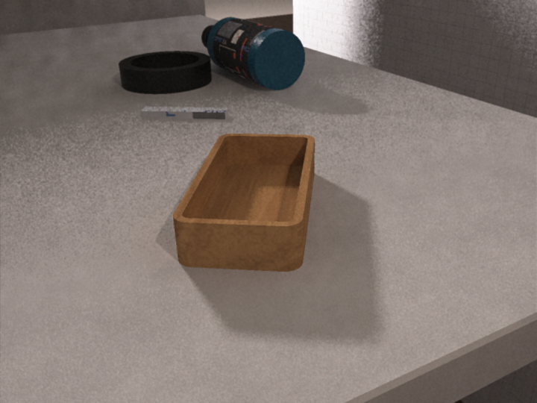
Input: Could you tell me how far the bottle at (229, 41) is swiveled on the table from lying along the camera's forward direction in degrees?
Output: 29 deg.
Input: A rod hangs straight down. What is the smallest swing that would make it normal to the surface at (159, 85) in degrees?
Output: 90 deg.
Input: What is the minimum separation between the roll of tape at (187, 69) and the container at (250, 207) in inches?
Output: 8.5 inches.
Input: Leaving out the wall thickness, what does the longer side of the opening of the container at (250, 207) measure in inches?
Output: 4.7 inches.
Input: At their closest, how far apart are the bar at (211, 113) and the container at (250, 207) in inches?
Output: 4.4 inches.
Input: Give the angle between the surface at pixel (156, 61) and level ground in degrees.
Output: 90 deg.
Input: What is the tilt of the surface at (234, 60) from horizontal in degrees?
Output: 82 deg.
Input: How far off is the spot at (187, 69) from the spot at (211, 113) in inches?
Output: 4.1 inches.
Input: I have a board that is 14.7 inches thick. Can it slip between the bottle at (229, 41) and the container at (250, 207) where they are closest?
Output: Nope.
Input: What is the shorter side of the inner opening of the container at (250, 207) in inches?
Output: 2.2 inches.
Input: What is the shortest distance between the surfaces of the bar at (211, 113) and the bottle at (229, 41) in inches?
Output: 2.8 inches.
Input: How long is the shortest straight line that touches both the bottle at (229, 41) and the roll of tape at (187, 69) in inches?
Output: 0.3 inches.
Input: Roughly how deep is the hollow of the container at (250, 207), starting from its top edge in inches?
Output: 0.8 inches.
